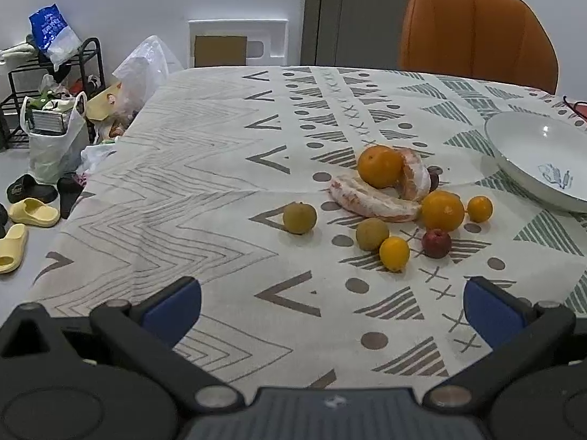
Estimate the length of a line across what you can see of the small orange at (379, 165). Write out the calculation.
Physical size ≈ 4.1 cm
Opposite edges: (359, 156), (399, 175)
Apparent size = √((399 − 359)² + (175 − 156)²) = 44 px
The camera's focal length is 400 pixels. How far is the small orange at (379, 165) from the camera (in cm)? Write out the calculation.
Depth = focal length × physical size / apparent size = 400 × 4.1 / 44 = 37.3 cm
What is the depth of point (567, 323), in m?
0.08
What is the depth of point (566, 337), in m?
0.08
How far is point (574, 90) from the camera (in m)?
1.21
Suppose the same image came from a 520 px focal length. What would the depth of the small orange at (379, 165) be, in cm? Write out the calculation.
Depth = focal length × physical size / apparent size = 520 × 4.1 / 44 = 48.5 cm
